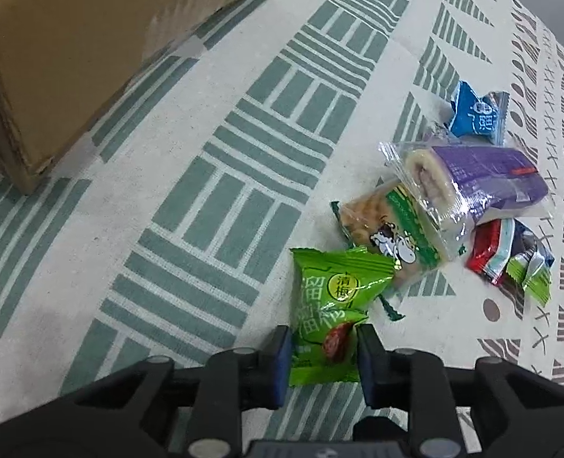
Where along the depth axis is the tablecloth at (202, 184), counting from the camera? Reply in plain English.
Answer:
The distance between the lens and the tablecloth at (202, 184) is 16.7 centimetres.
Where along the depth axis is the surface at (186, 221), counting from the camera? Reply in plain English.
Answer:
The distance between the lens and the surface at (186, 221) is 15.9 centimetres.
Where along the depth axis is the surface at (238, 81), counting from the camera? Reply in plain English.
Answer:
The distance between the lens and the surface at (238, 81) is 19.1 centimetres.
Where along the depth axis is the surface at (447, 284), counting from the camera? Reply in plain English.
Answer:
The distance between the lens and the surface at (447, 284) is 20.3 centimetres.
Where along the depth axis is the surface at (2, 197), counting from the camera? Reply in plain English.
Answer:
The distance between the lens and the surface at (2, 197) is 13.1 centimetres.
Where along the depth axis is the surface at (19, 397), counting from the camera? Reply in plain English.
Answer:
The distance between the lens and the surface at (19, 397) is 11.4 centimetres.
